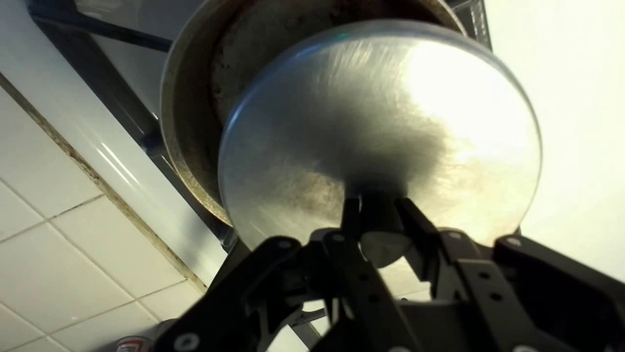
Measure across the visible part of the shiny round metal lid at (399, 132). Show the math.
Actual size ≈ 13.3 cm
Endpoints: (223, 136), (538, 129)
Size in the image = sqrt((538 - 223)^2 + (136 - 129)^2) = 315 px
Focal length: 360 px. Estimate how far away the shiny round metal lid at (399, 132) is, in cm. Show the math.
Depth = focal length * actual size / size in the image = 360 * 13.3 / 315 = 15.2 cm
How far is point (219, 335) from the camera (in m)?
0.08
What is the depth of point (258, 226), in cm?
18.5
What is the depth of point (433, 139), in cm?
15.1
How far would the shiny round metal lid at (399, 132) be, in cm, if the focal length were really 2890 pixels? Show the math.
Depth = focal length * actual size / size in the image = 2890 * 13.3 / 315 = 122.0 cm
